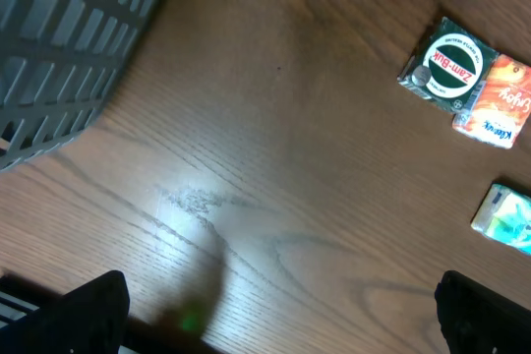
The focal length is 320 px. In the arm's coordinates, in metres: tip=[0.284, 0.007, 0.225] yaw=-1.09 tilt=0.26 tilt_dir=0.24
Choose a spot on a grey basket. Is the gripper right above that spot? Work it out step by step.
Grey basket: at (46, 47)
Going straight down, the gripper lands at: (264, 163)
Gap right in the picture ≈ -0.114 m
Gap up in the picture ≈ 0.084 m
Picture right, in the arm's axes = (cos(yaw), sin(yaw)) = (cos(-1.09), sin(-1.09)) = (0.462, -0.887)
Picture up, in the arm's axes = (-sin(yaw), cos(yaw)) = (0.887, 0.462)
Move = gap right * picture right + gap up * picture up = -0.114 * (0.462, -0.887) + 0.084 * (0.887, 0.462) = (0.022, 0.140) m
New position = tip + move = (0.284, 0.007) + (0.022, 0.140) = (0.306, 0.147) m
Distance to move = sqrt(0.022^2 + 0.140^2) = 0.142 m
Lined up (within 0.02 m)? 0.142 >= 0.02, so no
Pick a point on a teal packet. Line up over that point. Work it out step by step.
Teal packet: at (516, 220)
Going straight down, the gripper lands at: (264, 163)
Gap right in the picture ≈ 0.254 m
Gap up in the picture ≈ -0.052 m
Picture right, in the arm's axes = (cos(yaw), sin(yaw)) = (cos(-1.09), sin(-1.09)) = (0.462, -0.887)
Picture up, in the arm's axes = (-sin(yaw), cos(yaw)) = (0.887, 0.462)
Move = gap right * picture right + gap up * picture up = 0.254 * (0.462, -0.887) + (-0.052) * (0.887, 0.462) = (0.071, -0.249) m
New position = tip + move = (0.284, 0.007) + (0.071, -0.249) = (0.355, -0.242) m
Distance to move = sqrt(0.071^2 + (-0.249)^2) = 0.259 m
Lined up already (within 0.02 m)? 0.259 >= 0.02, so no
